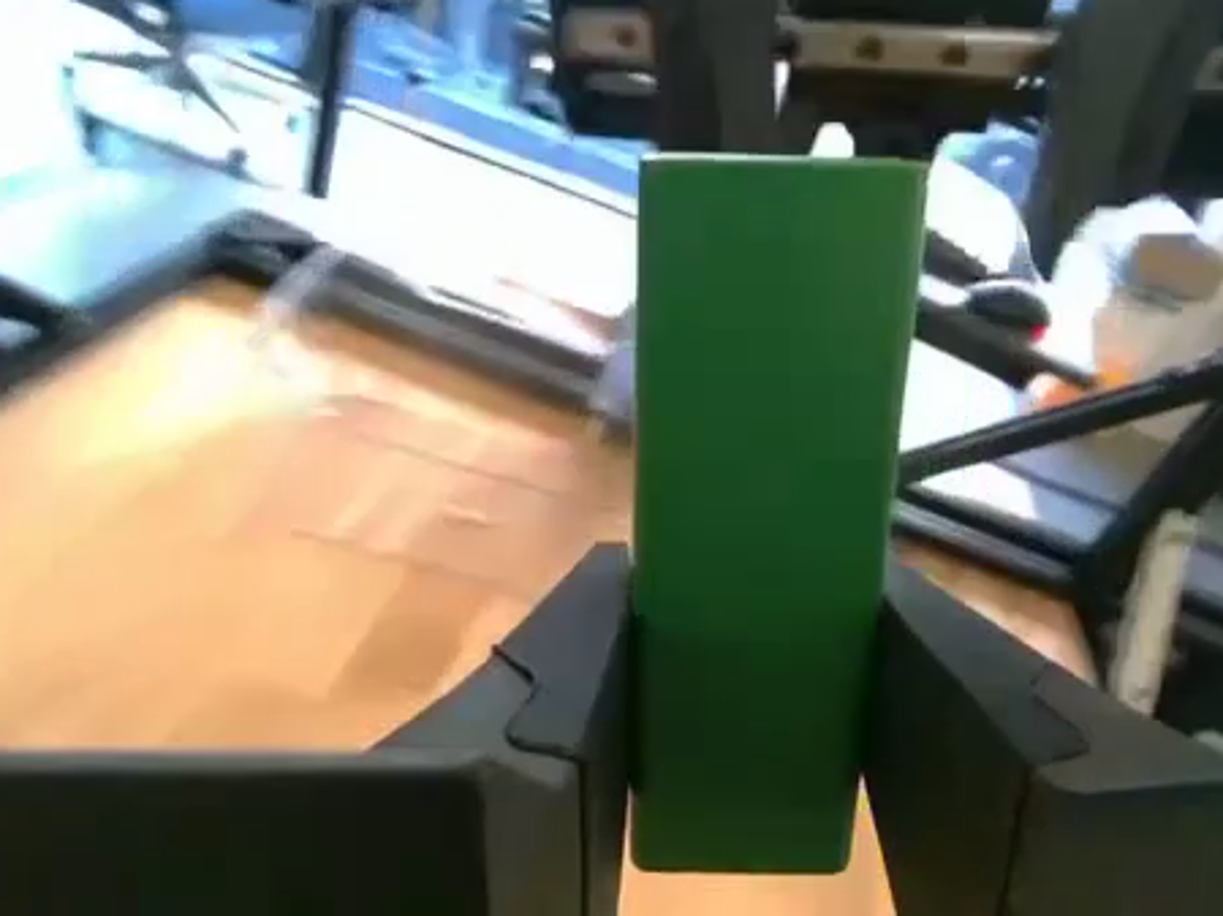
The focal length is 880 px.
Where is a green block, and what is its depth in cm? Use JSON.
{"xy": [778, 265], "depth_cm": 8.0}
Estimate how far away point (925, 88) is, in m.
0.23
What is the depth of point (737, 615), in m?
0.09
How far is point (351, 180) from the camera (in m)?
2.61
